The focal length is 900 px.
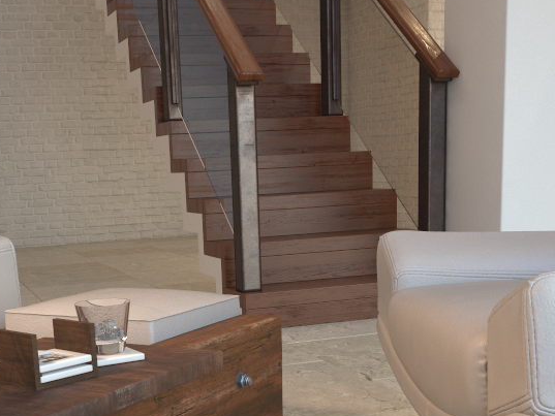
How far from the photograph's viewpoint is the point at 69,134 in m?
8.92

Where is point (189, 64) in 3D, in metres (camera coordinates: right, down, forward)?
(-0.42, -0.67, 4.47)

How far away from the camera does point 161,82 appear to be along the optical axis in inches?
203

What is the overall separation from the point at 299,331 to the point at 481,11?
1.49 m

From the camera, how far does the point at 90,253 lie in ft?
25.6

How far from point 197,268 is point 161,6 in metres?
2.08

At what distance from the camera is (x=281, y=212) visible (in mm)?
4371

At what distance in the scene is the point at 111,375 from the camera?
4.39ft

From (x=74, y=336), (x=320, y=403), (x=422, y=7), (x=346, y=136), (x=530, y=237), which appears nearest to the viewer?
(x=74, y=336)

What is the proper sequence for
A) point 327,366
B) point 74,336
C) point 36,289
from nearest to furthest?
point 74,336, point 327,366, point 36,289

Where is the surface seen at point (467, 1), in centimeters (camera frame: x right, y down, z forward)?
(78, -83, 403)

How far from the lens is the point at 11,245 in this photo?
2578mm

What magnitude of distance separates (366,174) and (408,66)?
663 millimetres

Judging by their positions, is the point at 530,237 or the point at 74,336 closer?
the point at 74,336

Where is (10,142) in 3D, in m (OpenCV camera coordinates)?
(-2.54, -0.61, 8.70)

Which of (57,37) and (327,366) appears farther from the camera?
(57,37)

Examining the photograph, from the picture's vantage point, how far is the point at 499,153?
383 cm

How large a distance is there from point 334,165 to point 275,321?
280 cm

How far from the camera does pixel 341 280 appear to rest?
4129 millimetres

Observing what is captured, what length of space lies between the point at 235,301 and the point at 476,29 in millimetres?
2321

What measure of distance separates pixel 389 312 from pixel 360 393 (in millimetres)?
830

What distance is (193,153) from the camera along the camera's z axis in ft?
15.5

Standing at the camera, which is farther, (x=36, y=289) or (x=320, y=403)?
(x=36, y=289)
